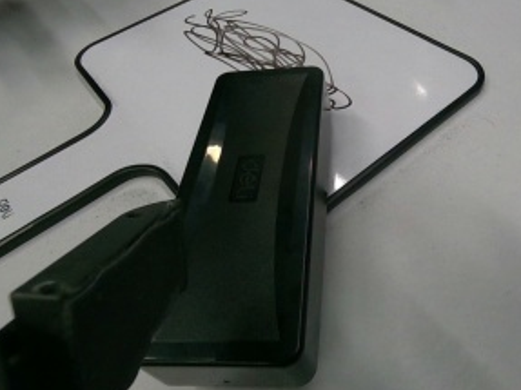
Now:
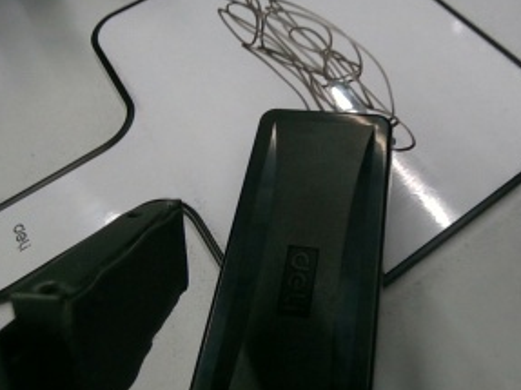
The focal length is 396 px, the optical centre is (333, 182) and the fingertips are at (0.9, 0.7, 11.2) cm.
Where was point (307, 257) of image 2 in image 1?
[255, 162]
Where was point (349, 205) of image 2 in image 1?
[288, 124]
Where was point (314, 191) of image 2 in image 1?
[260, 119]
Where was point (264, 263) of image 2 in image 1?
[218, 170]
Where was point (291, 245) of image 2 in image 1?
[241, 156]
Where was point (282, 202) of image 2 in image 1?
[233, 129]
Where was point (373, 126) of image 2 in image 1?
[308, 72]
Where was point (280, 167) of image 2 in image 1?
[231, 108]
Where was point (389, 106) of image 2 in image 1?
[328, 80]
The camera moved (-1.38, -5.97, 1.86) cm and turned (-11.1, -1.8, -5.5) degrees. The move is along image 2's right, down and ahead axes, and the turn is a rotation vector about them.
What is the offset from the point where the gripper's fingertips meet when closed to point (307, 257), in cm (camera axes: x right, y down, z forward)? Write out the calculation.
Match in image 1: (255, 162)
Lens distortion: small
With the camera's turn undone = (255, 162) rotated by (11.1, 1.8, 5.5) degrees = (272, 77)
Disparity in y = 77 - 257 = -180 px
Pixels from centre = 77 - 182 = -105 px
Depth = (focal length * move down - pixels from centre * move ahead) / disparity = (396 * (-5.97) - (-105) * 1.86) / (-180) = (-2364.12 - (-195.3)) / (-180) = -2168.82 / (-180) = 12.0 cm
Right of the camera = (x - centre x) * depth / focal length = (307 - 333) * 12.0 / 396 = -0.8 cm
Down from the camera = (y - centre y) * depth / focal length = (257 - 182) * 12.0 / 396 = 2.3 cm
From the fingertips = (right, down, depth) - fingertips = (-0.8, 2.3, 12.0) - (0.9, 0.7, 11.2) = (-1.7, 1.6, 0.8) cm
Would closing now pinch that exact spot? maybe
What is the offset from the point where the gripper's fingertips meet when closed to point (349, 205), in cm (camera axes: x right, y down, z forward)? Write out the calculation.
Match in image 1: (288, 124)
Lens distortion: small
With the camera's turn undone = (288, 124) rotated by (11.1, 1.8, 5.5) degrees = (308, 39)
Disparity in y = 39 - 205 = -166 px
Pixels from centre = 39 - 182 = -143 px
Depth = (focal length * move down - pixels from centre * move ahead) / disparity = (396 * (-5.97) - (-143) * 1.86) / (-166) = (-2364.12 - (-265.98)) / (-166) = -2098.14 / (-166) = 12.6 cm
Right of the camera = (x - centre x) * depth / focal length = (349 - 333) * 12.6 / 396 = 0.5 cm
Down from the camera = (y - centre y) * depth / focal length = (205 - 182) * 12.6 / 396 = 0.7 cm
From the fingertips = (right, down, depth) - fingertips = (0.5, 0.7, 12.6) - (0.9, 0.7, 11.2) = (-0.4, 0.0, 1.4) cm
Would closing now pinch that exact spot? maybe
